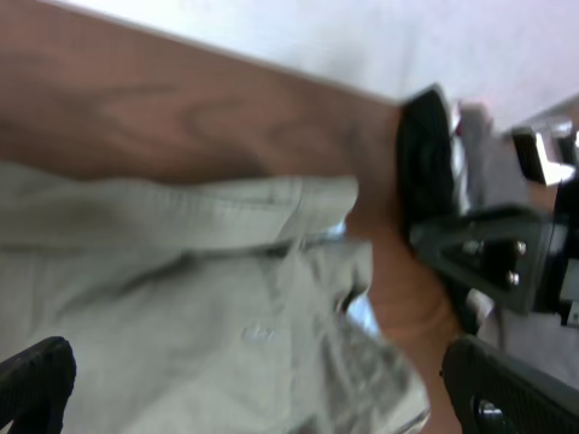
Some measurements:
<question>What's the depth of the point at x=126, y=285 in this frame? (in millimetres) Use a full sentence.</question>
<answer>Looking through the camera, the point at x=126, y=285 is about 228 millimetres away.</answer>
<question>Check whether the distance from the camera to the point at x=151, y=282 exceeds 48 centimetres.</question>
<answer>No</answer>
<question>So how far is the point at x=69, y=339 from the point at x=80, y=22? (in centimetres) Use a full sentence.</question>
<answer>The segment joining the point at x=69, y=339 and the point at x=80, y=22 has a length of 28.0 centimetres.</answer>
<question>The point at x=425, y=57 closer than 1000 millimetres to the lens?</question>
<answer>Yes</answer>
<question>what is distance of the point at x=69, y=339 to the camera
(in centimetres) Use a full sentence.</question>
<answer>The point at x=69, y=339 has a depth from the camera of 20.5 centimetres.</answer>
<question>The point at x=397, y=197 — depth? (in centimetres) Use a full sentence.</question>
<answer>From the lens, the point at x=397, y=197 is about 55.4 centimetres away.</answer>
